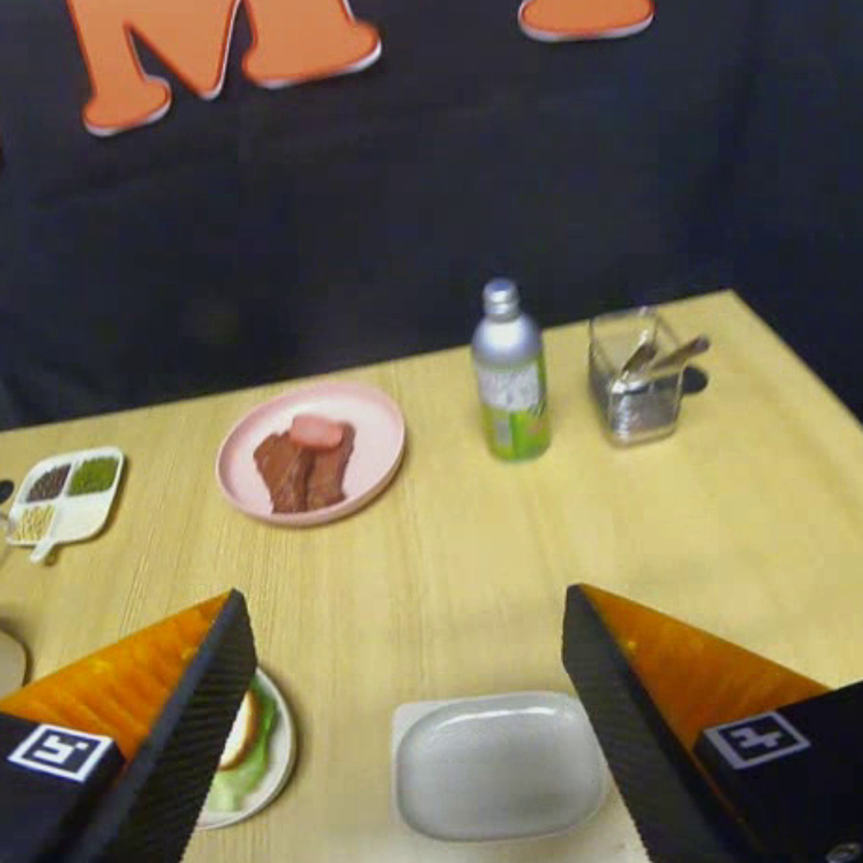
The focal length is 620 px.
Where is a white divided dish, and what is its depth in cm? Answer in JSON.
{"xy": [492, 757], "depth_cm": 32.2}
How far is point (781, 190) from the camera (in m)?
0.660
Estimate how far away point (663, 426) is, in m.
0.540
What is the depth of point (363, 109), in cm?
65.8
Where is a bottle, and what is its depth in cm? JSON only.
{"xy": [509, 353], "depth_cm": 49.5}
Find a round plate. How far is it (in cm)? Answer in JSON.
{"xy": [342, 400], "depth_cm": 71.0}
